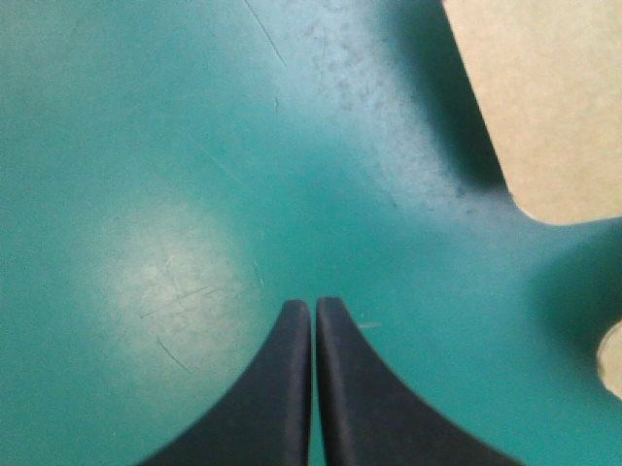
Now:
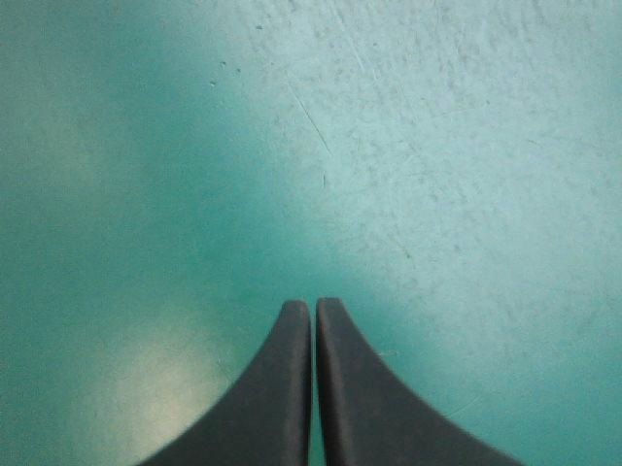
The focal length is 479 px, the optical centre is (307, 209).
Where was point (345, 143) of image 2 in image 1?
[304, 46]
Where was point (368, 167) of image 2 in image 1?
[338, 82]
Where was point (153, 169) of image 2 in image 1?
[35, 96]
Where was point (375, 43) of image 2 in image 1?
out of view
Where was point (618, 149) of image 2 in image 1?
out of view
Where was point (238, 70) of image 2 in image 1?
out of view
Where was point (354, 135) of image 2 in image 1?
[316, 33]
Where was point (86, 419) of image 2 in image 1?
[13, 409]
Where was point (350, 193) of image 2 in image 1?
[314, 121]
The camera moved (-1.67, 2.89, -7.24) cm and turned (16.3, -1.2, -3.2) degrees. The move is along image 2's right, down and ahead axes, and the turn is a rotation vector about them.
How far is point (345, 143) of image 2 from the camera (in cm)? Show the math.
In image 1: (304, 46)
Lens distortion: small
Without the rotation = (304, 46) rotated by (-16.3, 1.2, 3.2) degrees = (319, 188)
Disparity in y = 188 − 143 = 45 px
Pixels from centre = 188 − 209 = -21 px
Depth = (focal length × move down − pixels from centre × move ahead) / disparity = (479 × 2.89 − (-21) × (-7.24)) / 45 = (1384.31 − 152.04) / 45 = 1232.27 / 45 = 27.4 cm
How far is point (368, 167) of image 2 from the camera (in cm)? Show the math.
In image 1: (338, 82)
Lens distortion: small
Without the rotation = (338, 82) rotated by (-16.3, 1.2, 3.2) degrees = (350, 223)
Disparity in y = 223 − 167 = 56 px
Pixels from centre = 223 − 209 = 14 px
Depth = (focal length × move down − pixels from centre × move ahead) / disparity = (479 × 2.89 − 14 × (-7.24)) / 56 = (1384.31 − (-101.36)) / 56 = 1485.67 / 56 = 26.5 cm
